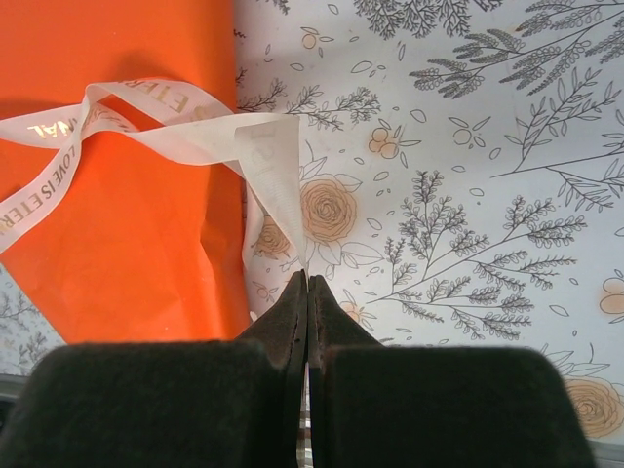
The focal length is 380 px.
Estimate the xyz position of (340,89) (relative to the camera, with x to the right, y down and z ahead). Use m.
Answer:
(0.014, -0.077, 0.205)

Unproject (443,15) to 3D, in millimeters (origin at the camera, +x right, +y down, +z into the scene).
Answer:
(60, -102, 178)

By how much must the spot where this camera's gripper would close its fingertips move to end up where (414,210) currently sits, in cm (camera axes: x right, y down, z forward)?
(5.7, -3.1, 6.1)

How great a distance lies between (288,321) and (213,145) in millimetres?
122

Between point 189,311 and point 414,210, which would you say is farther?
point 189,311

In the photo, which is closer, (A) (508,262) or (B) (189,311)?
(A) (508,262)

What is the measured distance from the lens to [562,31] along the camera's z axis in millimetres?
164

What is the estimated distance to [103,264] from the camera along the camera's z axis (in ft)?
0.818

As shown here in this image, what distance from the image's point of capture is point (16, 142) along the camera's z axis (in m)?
0.243

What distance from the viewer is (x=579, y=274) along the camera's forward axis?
0.191 metres

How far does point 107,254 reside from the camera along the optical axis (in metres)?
0.247

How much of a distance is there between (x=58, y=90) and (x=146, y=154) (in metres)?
0.075

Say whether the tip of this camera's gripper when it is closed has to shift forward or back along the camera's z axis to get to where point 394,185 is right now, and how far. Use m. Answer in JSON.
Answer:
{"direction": "forward", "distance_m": 0.061}

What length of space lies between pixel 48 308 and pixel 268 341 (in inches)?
11.10

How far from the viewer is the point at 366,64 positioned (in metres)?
0.196

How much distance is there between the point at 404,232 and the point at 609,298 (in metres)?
0.106

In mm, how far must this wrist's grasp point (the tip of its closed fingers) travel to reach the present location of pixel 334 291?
97

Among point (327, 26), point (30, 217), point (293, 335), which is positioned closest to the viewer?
point (293, 335)

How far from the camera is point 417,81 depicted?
0.623 feet

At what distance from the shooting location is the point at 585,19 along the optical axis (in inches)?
6.31

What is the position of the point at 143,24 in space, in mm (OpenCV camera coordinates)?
(-85, -104, 190)

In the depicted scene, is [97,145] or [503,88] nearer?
[503,88]

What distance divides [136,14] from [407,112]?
0.144 meters

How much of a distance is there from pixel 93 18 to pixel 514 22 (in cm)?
21.0

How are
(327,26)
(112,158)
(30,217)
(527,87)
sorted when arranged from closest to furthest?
(527,87) → (327,26) → (112,158) → (30,217)

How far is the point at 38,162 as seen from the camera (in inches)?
9.73

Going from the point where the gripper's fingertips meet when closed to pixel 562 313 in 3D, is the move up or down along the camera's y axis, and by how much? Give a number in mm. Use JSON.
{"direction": "down", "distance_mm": 23}
